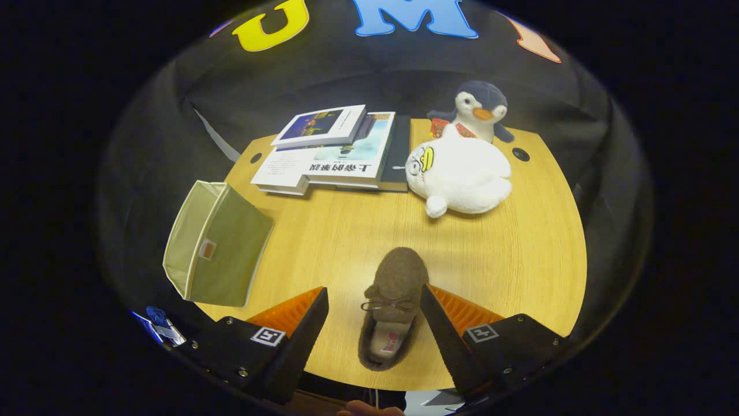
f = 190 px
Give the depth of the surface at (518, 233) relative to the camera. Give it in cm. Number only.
29.0
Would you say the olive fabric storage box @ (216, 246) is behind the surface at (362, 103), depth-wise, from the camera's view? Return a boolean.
false
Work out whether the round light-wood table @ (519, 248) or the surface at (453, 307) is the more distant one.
round light-wood table @ (519, 248)
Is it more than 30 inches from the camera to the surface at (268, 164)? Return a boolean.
false
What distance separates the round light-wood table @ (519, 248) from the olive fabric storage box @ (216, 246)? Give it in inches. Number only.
22.1
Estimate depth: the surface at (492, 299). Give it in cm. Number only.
24.1
